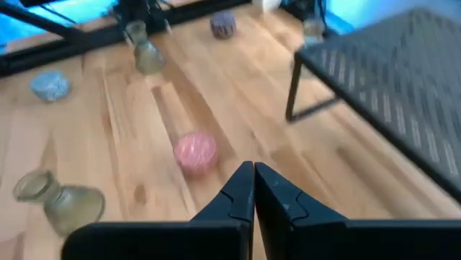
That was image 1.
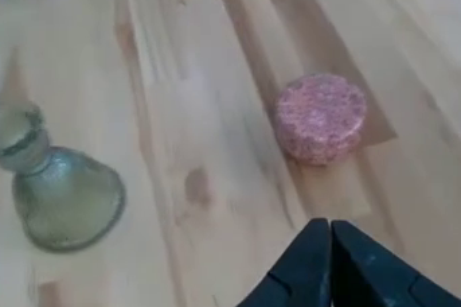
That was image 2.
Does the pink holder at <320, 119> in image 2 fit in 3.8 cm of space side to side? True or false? false
